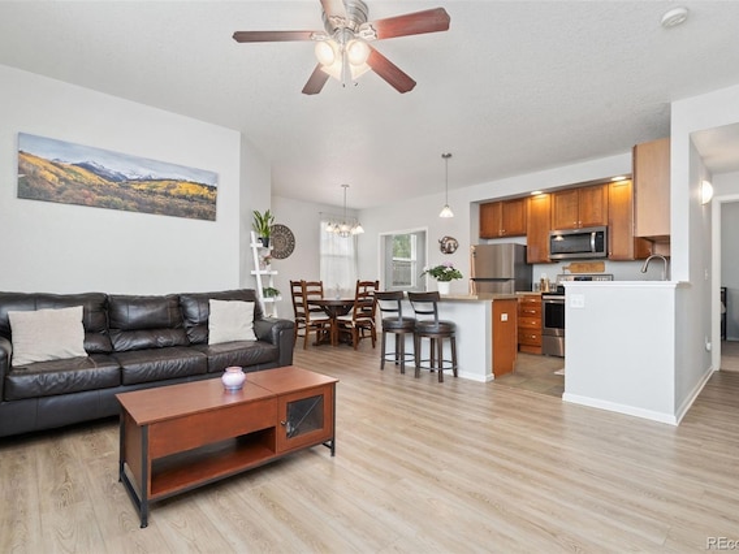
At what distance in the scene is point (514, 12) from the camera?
7.39 ft

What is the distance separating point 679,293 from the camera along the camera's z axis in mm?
2970

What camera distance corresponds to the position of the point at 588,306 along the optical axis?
10.8 feet

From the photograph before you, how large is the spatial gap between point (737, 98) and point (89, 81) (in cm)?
538

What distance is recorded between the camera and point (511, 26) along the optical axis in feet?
7.83

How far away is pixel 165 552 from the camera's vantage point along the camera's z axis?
1.47 m

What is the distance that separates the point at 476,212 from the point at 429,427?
15.0 feet

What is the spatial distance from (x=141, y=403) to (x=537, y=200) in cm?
564

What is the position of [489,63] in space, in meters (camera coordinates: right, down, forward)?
(0.89, -1.58, 2.79)

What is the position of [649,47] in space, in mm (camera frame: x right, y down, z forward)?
(1912, -1565, 2554)

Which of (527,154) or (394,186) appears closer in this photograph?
(527,154)

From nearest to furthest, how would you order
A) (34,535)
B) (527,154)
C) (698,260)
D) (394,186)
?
(34,535) < (698,260) < (527,154) < (394,186)

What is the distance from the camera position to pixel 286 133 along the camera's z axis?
422 centimetres

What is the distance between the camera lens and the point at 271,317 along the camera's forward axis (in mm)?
4019

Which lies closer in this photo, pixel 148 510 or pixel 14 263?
pixel 148 510

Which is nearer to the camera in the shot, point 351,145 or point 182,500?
point 182,500

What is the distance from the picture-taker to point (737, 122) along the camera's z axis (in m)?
3.06

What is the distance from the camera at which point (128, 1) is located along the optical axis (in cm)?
227

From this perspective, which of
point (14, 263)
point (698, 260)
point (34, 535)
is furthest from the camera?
point (698, 260)

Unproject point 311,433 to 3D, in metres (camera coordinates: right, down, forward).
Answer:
(-0.34, 0.91, 2.22)

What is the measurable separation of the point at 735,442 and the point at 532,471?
155 cm

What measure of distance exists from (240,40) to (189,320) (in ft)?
8.17

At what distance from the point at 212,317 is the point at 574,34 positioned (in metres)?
3.60
